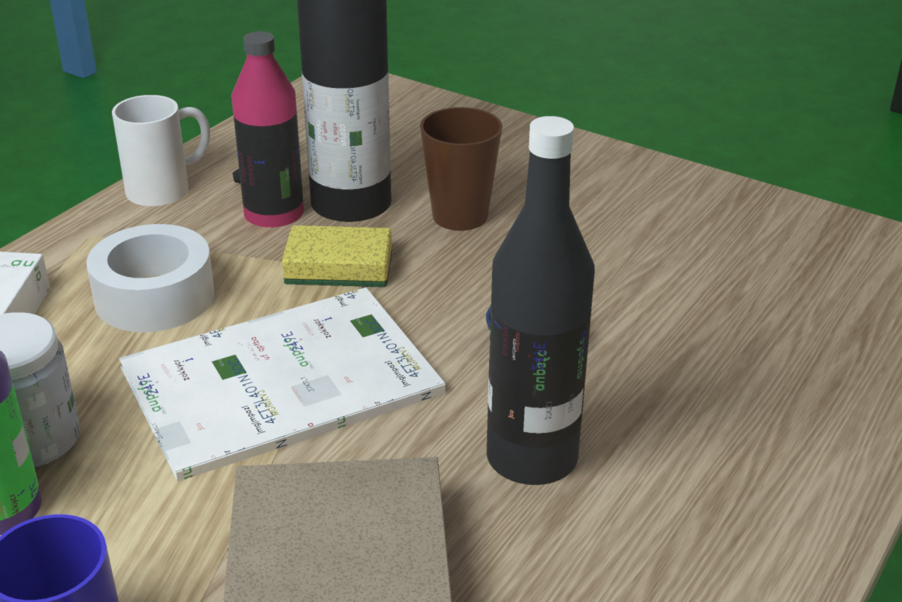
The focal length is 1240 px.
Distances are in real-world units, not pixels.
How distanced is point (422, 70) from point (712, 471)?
217.5cm

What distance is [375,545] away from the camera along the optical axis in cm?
88.1

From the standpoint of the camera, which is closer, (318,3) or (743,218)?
(318,3)

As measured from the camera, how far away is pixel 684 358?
44.55 inches

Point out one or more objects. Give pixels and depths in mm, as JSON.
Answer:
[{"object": "sponge", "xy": [337, 256], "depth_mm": 1212}, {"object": "mug", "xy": [155, 148], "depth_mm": 1307}]

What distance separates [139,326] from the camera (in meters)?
1.153

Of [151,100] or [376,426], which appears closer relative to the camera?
[376,426]

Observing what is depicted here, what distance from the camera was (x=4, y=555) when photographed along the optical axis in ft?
2.683

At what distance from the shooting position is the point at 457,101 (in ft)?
5.105

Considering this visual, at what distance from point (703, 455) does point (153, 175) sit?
0.659 metres

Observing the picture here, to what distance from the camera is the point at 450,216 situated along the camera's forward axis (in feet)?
4.255

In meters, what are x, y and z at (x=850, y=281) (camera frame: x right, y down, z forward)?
(0.398, -0.019, 1.235)

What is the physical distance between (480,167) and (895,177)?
1.652 metres

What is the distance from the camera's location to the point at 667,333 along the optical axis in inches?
45.75

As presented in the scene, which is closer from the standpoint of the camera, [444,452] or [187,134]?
[444,452]

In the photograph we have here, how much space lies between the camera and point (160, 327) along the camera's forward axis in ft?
3.795

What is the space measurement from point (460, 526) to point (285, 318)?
0.303m

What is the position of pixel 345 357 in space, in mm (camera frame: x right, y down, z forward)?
(-94, 50, 1111)
